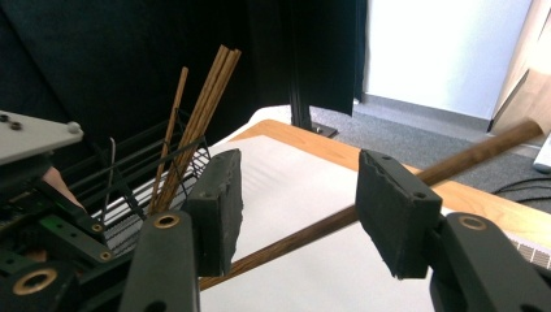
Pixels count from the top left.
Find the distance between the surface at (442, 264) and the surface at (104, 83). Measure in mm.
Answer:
Close to 1172 mm.
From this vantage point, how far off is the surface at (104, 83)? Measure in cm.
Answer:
100.1 cm, roughly.
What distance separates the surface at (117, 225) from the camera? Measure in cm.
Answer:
Close to 39.8 cm.
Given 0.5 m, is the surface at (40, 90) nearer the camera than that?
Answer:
No
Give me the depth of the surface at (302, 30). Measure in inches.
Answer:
Maybe 54.0 in.
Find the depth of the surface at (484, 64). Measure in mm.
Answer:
It's 1371 mm away.
